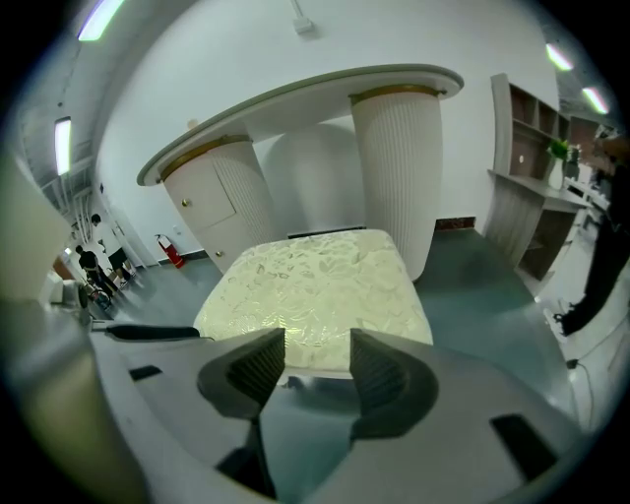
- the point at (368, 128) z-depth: 358 millimeters
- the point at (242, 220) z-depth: 527 millimeters
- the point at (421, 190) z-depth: 399 millimeters
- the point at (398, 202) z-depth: 453 millimeters
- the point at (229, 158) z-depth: 418 millimeters
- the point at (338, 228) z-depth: 1086 millimeters
